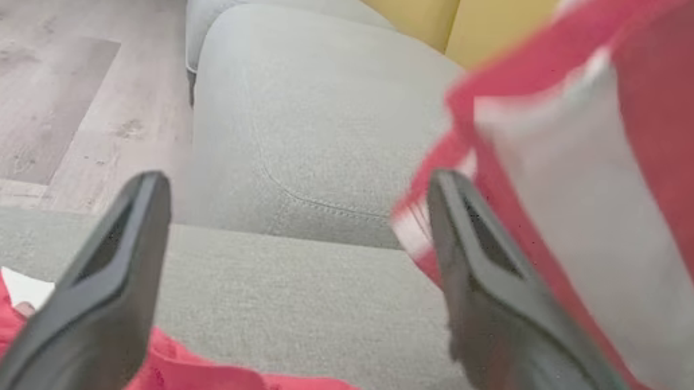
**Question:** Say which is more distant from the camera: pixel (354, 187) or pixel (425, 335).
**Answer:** My answer is pixel (354, 187).

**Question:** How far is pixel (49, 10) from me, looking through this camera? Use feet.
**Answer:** I'd estimate 7.9 ft.

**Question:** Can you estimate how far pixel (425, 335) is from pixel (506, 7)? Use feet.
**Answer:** Somewhere around 4.0 ft.

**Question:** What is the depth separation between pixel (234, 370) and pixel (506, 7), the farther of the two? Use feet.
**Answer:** By about 4.0 ft.

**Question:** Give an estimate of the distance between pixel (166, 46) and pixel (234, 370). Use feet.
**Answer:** Somewhere around 7.4 ft.

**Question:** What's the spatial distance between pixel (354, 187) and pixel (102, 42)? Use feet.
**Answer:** Roughly 5.9 ft in a straight line.

